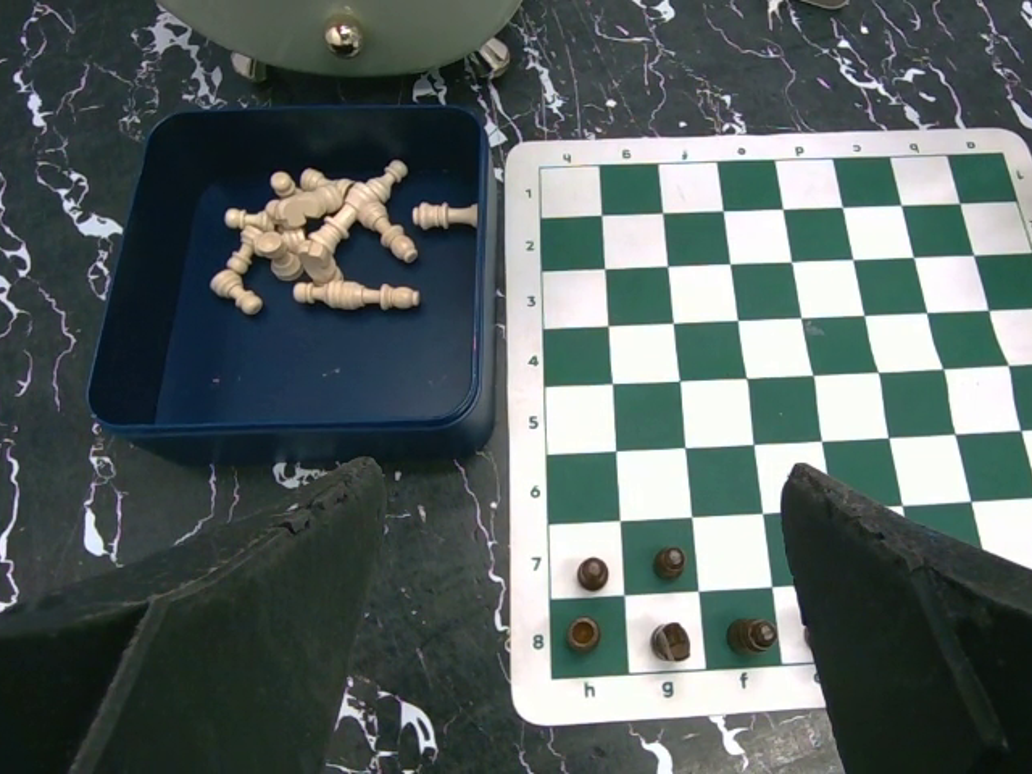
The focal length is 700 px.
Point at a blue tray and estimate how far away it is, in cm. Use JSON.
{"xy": [303, 382], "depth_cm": 38.0}
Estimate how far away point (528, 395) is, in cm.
37.9
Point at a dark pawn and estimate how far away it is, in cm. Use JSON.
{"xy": [592, 573], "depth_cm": 32.7}
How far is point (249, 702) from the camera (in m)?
0.090
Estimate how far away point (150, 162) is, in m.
0.367
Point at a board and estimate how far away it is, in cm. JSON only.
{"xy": [792, 299], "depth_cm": 40.2}
